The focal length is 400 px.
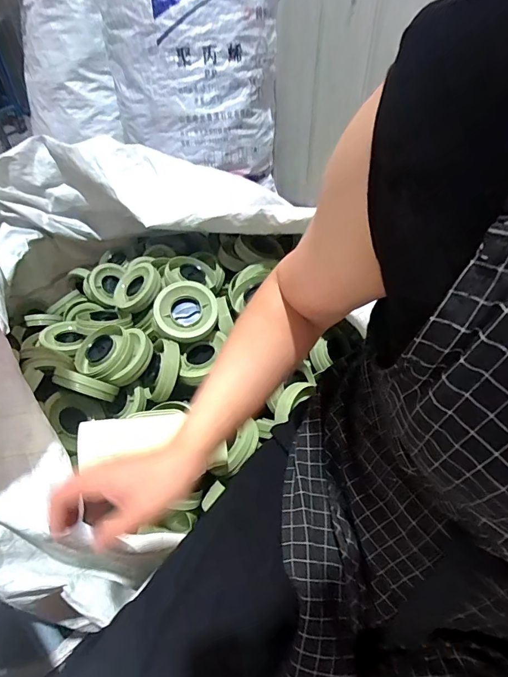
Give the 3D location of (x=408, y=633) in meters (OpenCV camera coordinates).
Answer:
(0.138, 0.268, 0.353)

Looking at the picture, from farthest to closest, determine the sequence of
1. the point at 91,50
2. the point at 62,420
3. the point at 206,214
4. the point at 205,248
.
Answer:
the point at 91,50
the point at 205,248
the point at 206,214
the point at 62,420

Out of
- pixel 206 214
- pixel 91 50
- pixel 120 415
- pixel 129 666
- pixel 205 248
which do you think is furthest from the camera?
pixel 91 50

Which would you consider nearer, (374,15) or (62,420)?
(62,420)

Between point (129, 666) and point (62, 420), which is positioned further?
point (62, 420)

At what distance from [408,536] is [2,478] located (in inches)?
20.85

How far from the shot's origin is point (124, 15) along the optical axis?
1.492 m

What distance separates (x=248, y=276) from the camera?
1.059m

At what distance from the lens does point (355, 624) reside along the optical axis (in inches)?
14.22

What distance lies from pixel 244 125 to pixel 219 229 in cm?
83.5

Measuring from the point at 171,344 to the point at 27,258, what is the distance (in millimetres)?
748

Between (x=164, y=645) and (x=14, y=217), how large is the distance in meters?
1.331

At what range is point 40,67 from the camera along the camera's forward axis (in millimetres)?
2061

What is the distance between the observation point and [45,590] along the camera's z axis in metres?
0.496

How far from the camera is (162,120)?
1.612 metres

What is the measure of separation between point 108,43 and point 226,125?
1.916 ft

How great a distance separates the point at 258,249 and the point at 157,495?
83.1 cm

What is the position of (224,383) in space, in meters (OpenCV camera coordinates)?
(-0.031, 0.046, 0.401)

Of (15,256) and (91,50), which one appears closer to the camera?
(15,256)

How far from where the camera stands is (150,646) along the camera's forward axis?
28.6cm

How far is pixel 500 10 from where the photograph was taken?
213 millimetres

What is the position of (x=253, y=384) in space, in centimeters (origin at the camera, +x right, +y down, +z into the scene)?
(-0.3, 4.8, 40.8)

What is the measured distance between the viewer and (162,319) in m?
0.848
